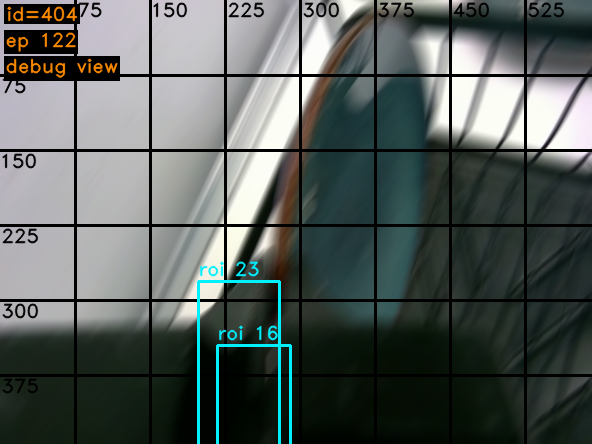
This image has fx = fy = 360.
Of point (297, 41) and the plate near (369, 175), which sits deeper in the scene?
Point (297, 41)

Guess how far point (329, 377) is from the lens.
Approximately 1.2 inches

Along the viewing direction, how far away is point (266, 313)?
Approximately 3.8 inches

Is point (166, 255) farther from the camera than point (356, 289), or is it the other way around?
Point (166, 255)

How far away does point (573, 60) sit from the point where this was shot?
Approximately 13.8 inches

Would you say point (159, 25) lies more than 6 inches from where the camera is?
Yes

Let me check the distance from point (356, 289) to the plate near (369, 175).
Approximately 2.5 inches

